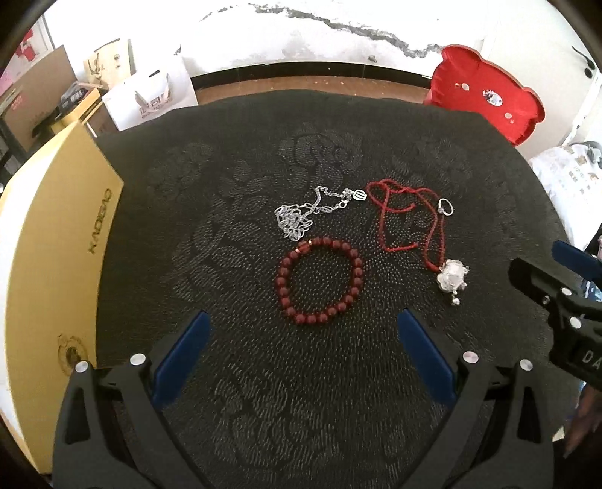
Of the two, the spot at pixel column 112, row 159 and the spot at pixel column 258, row 400, the farther is the spot at pixel column 112, row 159.
Of the two, the spot at pixel column 330, row 417 and the spot at pixel column 160, row 174, the farther is the spot at pixel column 160, row 174.
Of the two, the spot at pixel column 292, row 231 and the spot at pixel column 225, row 128, the farther is the spot at pixel column 225, row 128.
The range from the camera to the spot at pixel column 259, row 200 is 0.200 m.
The 3D distance between the spot at pixel column 258, row 400 and the spot at pixel column 160, row 174 comes to 0.243 m.
